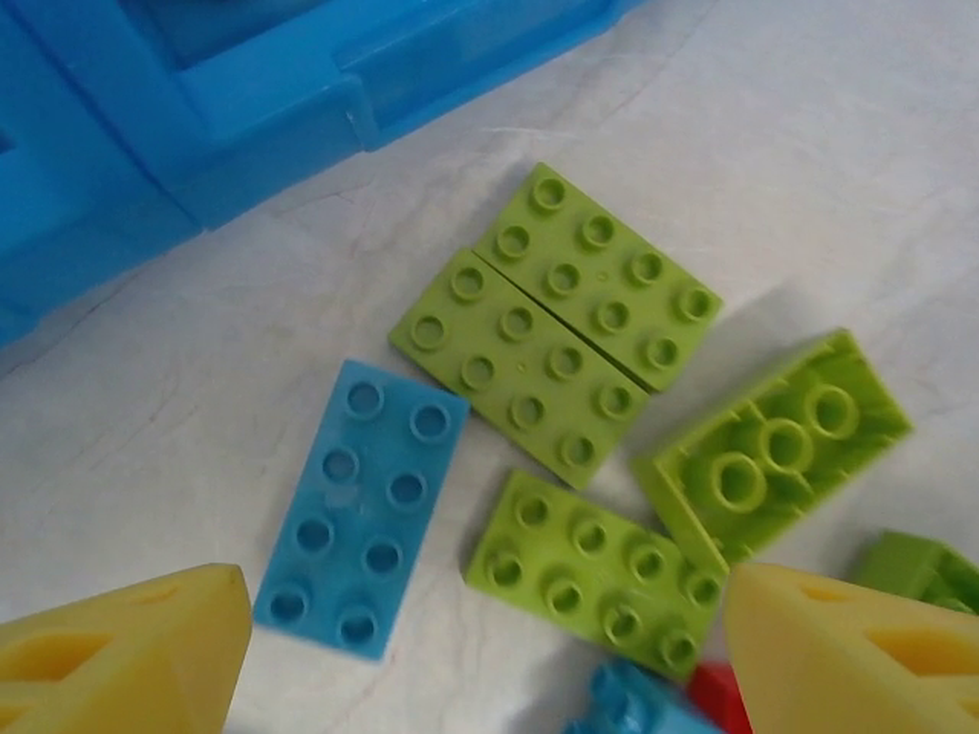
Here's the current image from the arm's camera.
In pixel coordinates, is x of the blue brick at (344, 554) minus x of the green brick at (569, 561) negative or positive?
negative
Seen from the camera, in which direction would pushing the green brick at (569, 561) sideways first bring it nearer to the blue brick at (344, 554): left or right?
left
